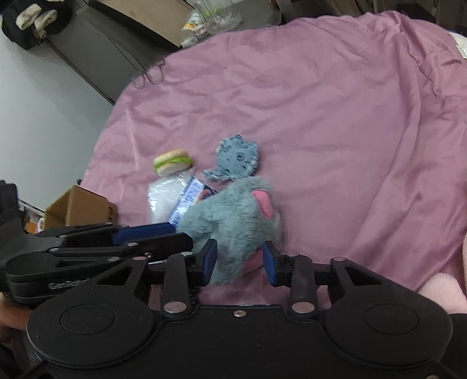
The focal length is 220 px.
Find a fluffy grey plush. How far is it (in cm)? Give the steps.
Position in the image: (231, 217)
Edge pixels: (215, 195), (251, 254)
Size in the image = √((251 - 215)² + (254 - 195)²) = 69 px
Actual size ≈ 5.2 cm
Depth = focal length × actual size / size in the image = 220 × 5.2 / 69 = 16.6 cm
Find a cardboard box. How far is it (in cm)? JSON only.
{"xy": [78, 207], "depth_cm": 26.7}
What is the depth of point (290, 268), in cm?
9.5
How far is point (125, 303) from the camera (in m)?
0.053
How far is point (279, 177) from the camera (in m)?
0.230
